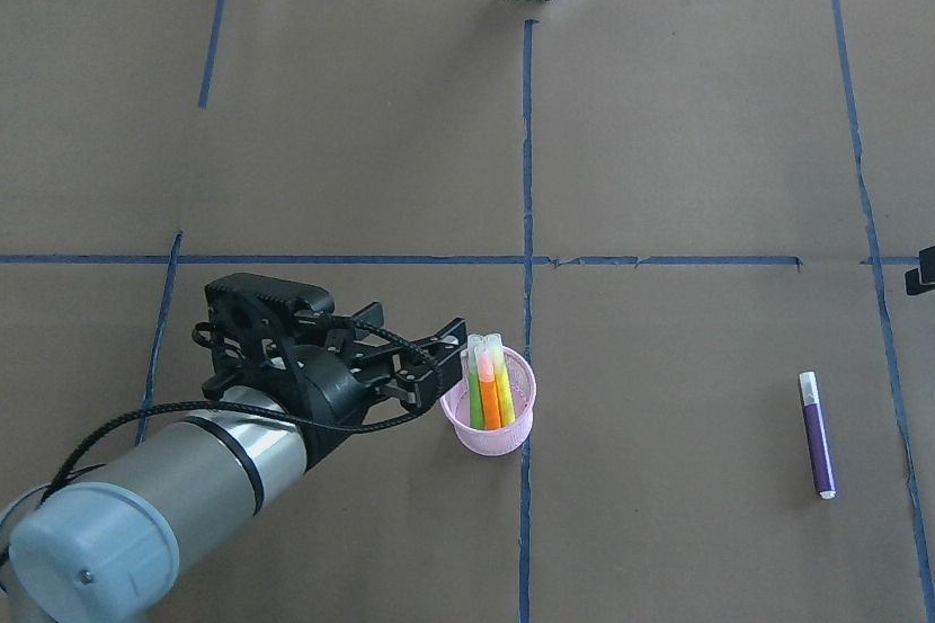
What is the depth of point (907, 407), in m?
0.840
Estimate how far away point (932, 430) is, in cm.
83.0
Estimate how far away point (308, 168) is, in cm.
93.8
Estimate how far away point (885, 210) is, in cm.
92.8
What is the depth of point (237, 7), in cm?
102.0
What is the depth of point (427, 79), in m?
0.987
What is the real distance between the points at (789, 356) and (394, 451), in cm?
43.6
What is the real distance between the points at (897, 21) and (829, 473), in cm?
61.8
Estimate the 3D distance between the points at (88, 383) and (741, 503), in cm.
69.8
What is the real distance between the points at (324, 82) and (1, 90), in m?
0.399
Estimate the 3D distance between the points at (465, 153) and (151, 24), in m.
0.460
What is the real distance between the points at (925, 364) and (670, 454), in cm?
30.1
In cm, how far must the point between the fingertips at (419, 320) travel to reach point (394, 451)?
21.2
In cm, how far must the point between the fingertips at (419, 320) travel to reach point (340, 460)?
23.5
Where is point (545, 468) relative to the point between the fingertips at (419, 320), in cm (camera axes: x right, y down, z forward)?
10.6, 14.6, 15.6
